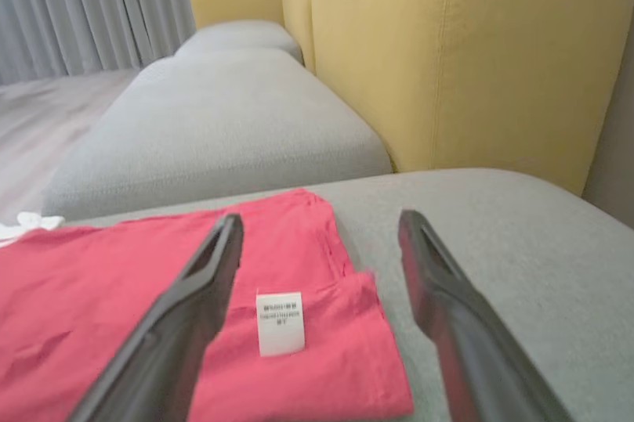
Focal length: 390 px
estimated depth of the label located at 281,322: 21 cm
